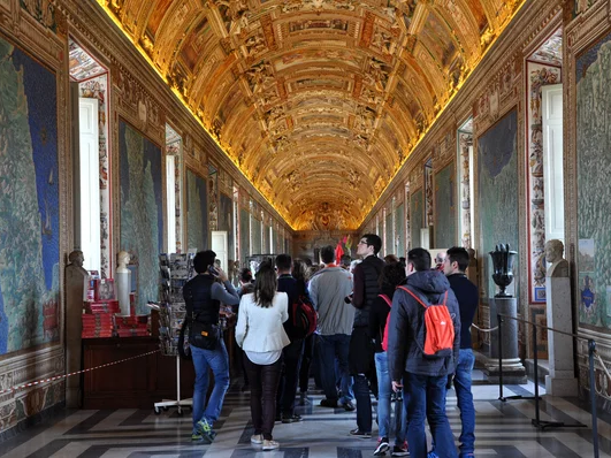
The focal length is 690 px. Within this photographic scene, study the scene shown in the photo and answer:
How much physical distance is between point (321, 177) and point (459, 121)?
110 feet

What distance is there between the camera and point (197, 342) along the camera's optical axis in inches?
292

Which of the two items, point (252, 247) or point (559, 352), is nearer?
point (559, 352)

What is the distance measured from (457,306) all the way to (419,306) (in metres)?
0.47

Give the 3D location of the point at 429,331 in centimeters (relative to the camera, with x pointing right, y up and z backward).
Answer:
(101, -84, -556)

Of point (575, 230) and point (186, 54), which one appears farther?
point (186, 54)

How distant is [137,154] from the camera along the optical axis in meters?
14.6

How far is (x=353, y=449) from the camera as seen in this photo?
7149 mm

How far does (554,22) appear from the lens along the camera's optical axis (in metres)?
11.2

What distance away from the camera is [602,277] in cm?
915

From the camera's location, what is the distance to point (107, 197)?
1274 centimetres

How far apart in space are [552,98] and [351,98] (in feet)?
53.8

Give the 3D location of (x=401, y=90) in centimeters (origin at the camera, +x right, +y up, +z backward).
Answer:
(338, 491, -2428)

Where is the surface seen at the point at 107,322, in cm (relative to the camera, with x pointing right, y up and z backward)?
(-287, -136, -1002)

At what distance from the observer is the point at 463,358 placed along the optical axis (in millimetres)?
6594

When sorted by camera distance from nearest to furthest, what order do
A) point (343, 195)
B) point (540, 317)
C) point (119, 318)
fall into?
point (119, 318)
point (540, 317)
point (343, 195)

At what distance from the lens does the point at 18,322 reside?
8652 mm

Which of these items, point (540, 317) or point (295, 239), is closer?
point (540, 317)

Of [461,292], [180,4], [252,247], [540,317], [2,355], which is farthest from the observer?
[252,247]

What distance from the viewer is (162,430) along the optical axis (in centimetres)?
835

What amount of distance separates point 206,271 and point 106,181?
5842mm

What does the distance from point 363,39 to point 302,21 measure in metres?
2.19

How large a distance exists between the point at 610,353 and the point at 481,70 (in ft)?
28.2
